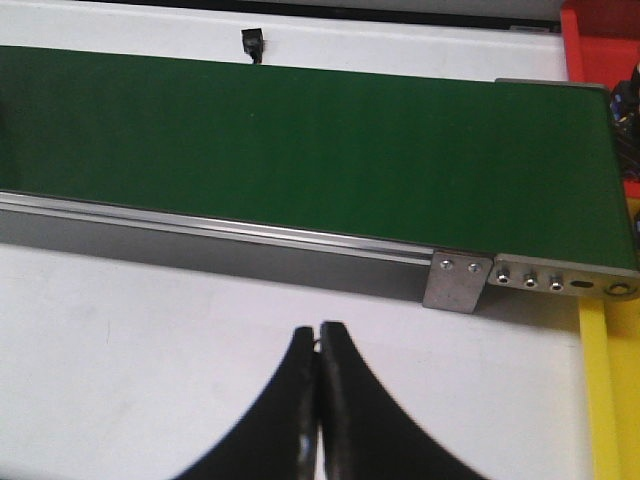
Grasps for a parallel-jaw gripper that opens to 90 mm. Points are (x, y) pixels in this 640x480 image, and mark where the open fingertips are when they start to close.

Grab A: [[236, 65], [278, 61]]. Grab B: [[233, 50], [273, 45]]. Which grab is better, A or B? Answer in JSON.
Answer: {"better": "B", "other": "misses"}

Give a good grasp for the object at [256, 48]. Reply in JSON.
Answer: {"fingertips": [[234, 50], [273, 45]]}

